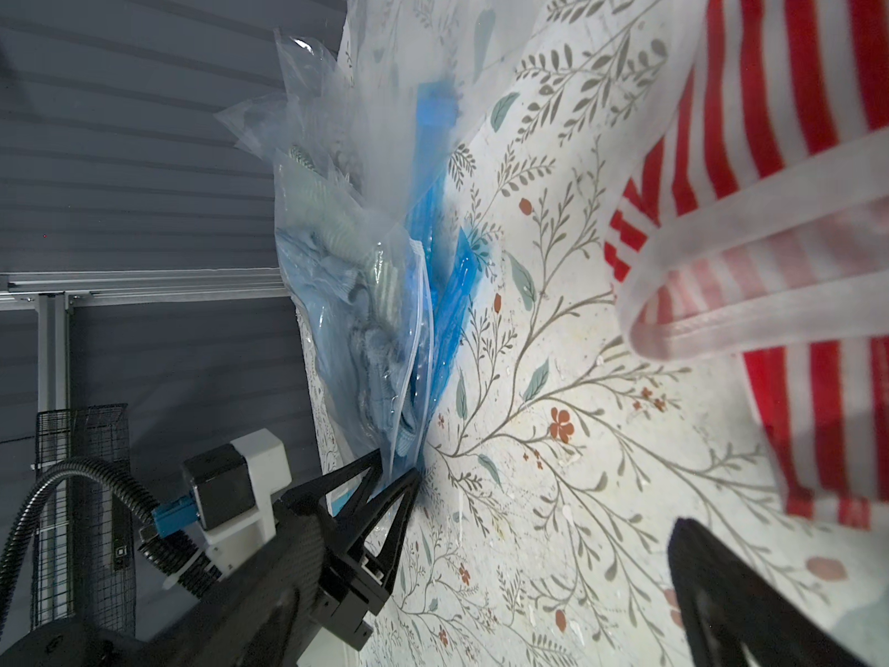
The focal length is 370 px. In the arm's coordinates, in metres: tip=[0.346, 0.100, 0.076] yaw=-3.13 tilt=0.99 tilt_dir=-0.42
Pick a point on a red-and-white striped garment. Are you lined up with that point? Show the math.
Red-and-white striped garment: pixel (847, 87)
Going straight down, the gripper lands at: (653, 467)
Offset right in the image ~ 0.047 m
Offset up in the image ~ 0.099 m
Image right, in the arm's axes = (cos(yaw), sin(yaw)) = (cos(-3.13), sin(-3.13)) = (-1.000, -0.012)
Image up, in the arm's axes = (-sin(yaw), cos(yaw)) = (0.012, -1.000)
Move = offset right * image right + offset up * image up = 0.047 * (-1.000, -0.012) + 0.099 * (0.012, -1.000) = (-0.046, -0.100) m
Target = tip + move = (0.346, 0.100) + (-0.046, -0.100) = (0.300, 0.000) m
Length of the move = sqrt((-0.046)**2 + (-0.100)**2) = 0.110 m
Lined up (within 0.02 m)? 0.110 >= 0.02, so no
